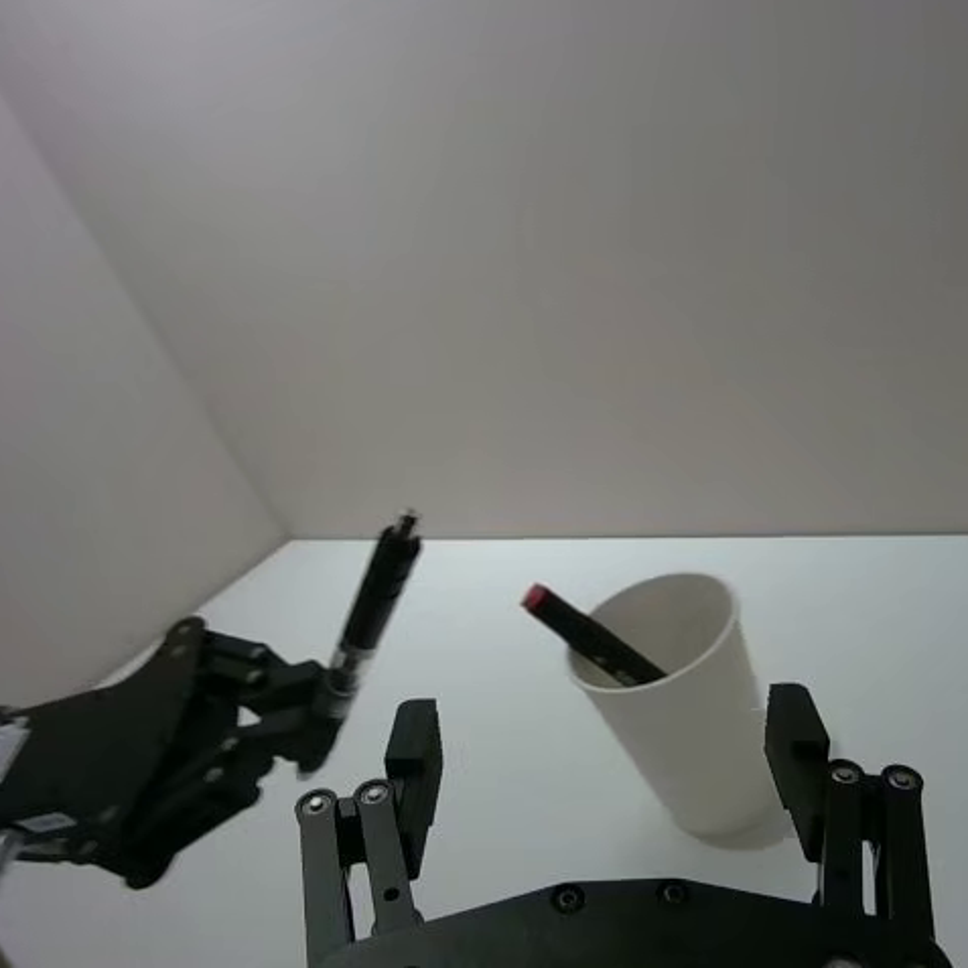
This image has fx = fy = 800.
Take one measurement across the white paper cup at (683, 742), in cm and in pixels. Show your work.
Physical span ≈ 13.1 cm
Edges: (638, 582), (709, 834)
Span in the image = sqrt((709 - 638)^2 + (834 - 582)^2) = 262 px
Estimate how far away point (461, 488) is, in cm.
82.1
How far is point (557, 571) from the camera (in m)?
0.726
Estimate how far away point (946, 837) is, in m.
0.358
